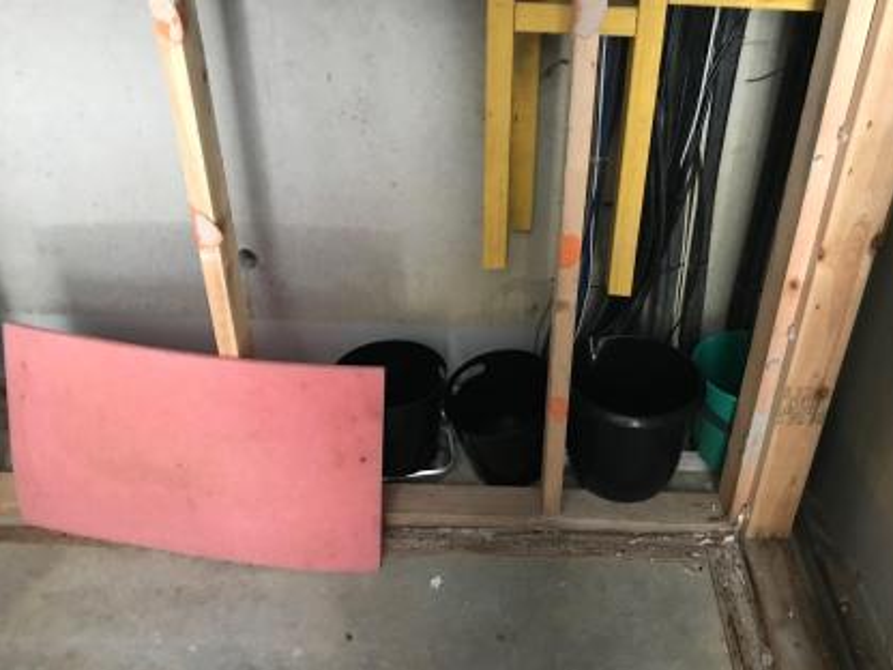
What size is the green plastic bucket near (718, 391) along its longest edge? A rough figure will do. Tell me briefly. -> About 1 ft, I think.
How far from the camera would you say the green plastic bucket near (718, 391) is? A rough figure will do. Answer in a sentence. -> I'd say 8 ft.
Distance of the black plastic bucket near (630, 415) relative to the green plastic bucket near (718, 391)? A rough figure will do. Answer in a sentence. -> I get 1 ft.
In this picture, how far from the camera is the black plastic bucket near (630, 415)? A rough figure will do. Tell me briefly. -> Around 8 ft.
